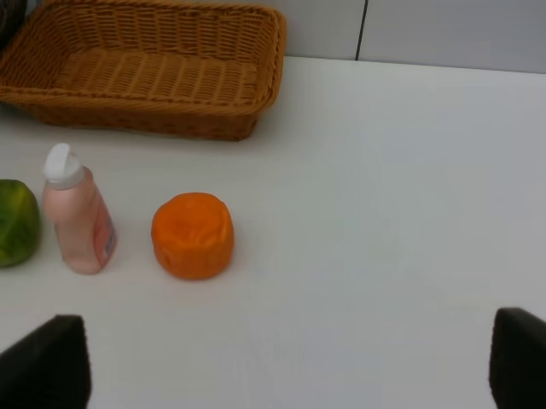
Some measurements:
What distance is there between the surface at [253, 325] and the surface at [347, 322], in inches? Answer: Around 2.9in, point to point.
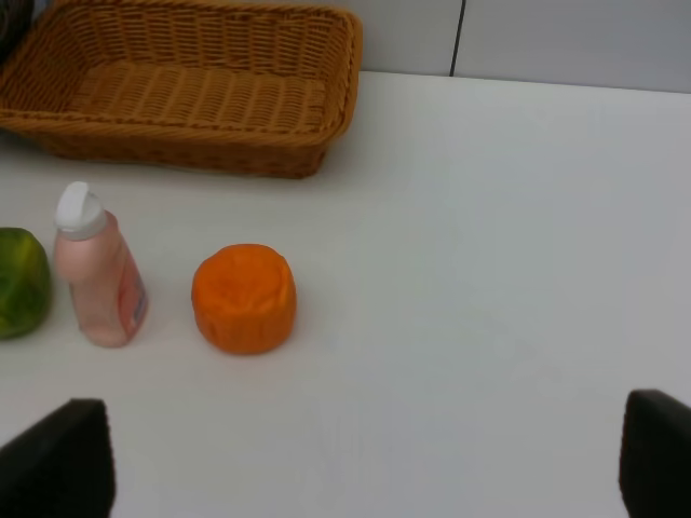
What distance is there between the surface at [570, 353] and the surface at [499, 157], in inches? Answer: Around 8.0in, point to point.
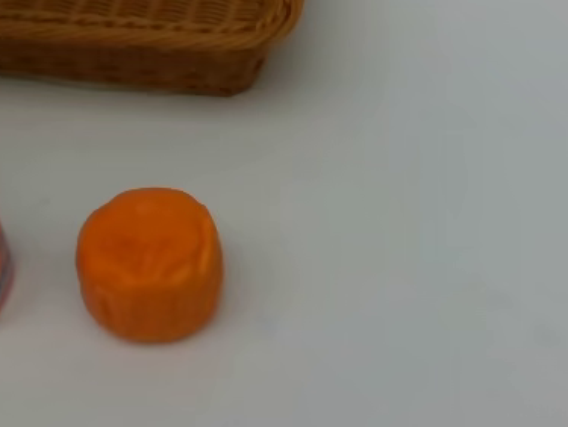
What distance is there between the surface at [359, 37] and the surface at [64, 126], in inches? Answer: Around 7.7in, point to point.
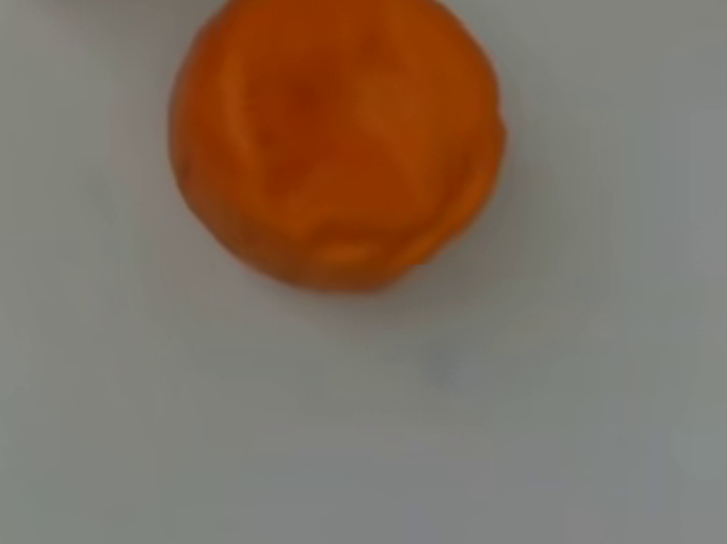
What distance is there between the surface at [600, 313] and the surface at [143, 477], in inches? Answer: Around 4.5in, point to point.
